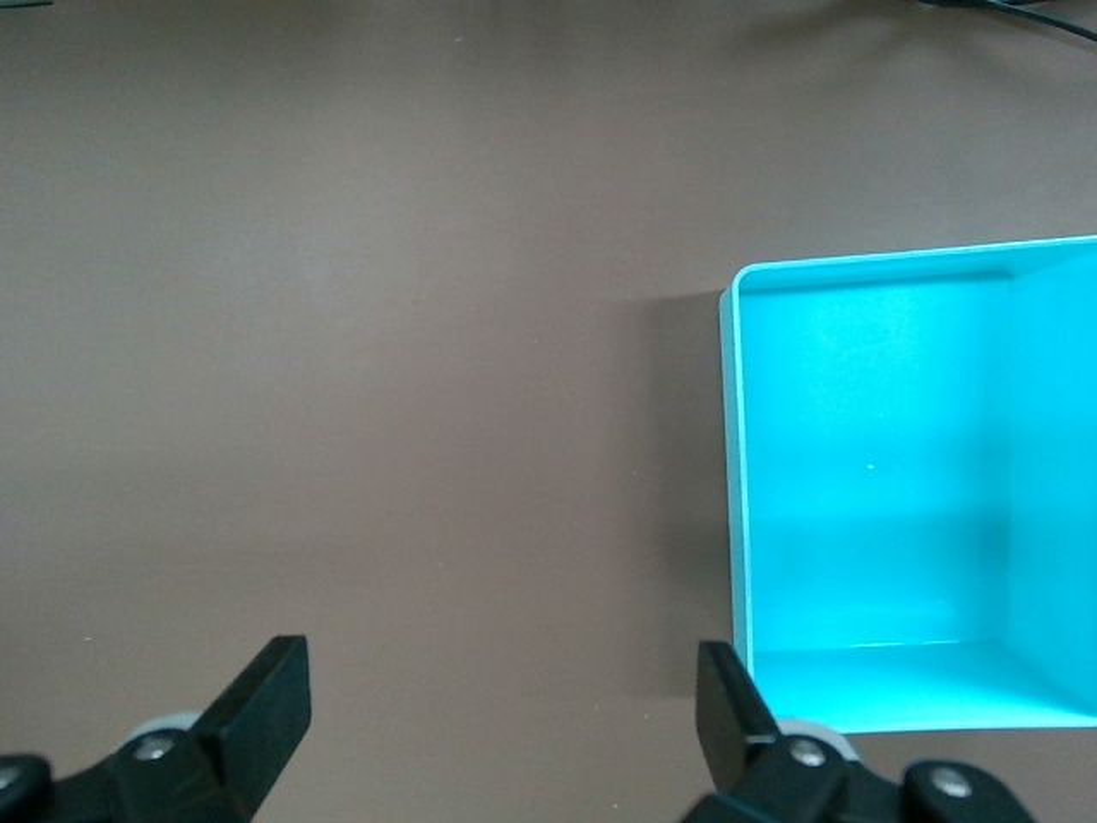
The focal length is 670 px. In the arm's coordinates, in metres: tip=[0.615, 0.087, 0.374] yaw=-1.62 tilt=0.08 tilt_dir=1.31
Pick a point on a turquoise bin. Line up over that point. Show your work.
Turquoise bin: pixel (743, 516)
Going straight down, the gripper lands at: (572, 441)
Gap right in the picture ≈ 0.117 m
Gap up in the picture ≈ -0.038 m
Picture right, in the arm's axes = (cos(yaw), sin(yaw)) = (cos(-1.62), sin(-1.62)) = (-0.049, -0.999)
Picture up, in the arm's axes = (-sin(yaw), cos(yaw)) = (0.999, -0.049)
Move = gap right × picture right + gap up × picture up = 0.117 × (-0.049, -0.999) + (-0.038) × (0.999, -0.049) = (-0.044, -0.115) m
Target = tip + move = (0.615, 0.087) + (-0.044, -0.115) = (0.571, -0.028) m
Length of the move = √((-0.044)² + (-0.115)²) = 0.123 m
Lined up before moving (within 0.02 m)? 0.123 ≥ 0.02, so no
